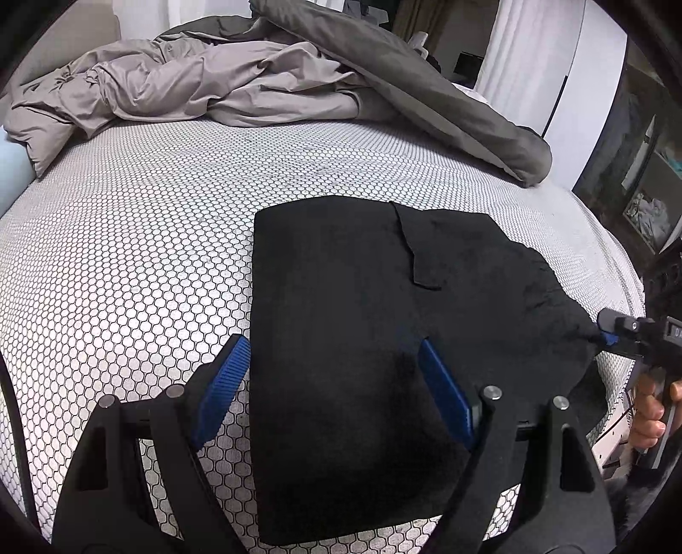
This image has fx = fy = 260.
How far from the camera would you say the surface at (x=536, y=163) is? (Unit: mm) 520 mm.
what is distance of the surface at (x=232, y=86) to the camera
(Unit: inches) It's about 17.8 in away.
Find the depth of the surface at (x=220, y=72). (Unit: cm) About 43.5 cm from the camera.
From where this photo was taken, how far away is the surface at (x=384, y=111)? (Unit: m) It's 0.569 m away.
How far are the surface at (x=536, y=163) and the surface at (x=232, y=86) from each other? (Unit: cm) Approximately 79.2 cm.
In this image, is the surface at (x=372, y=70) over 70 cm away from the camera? no
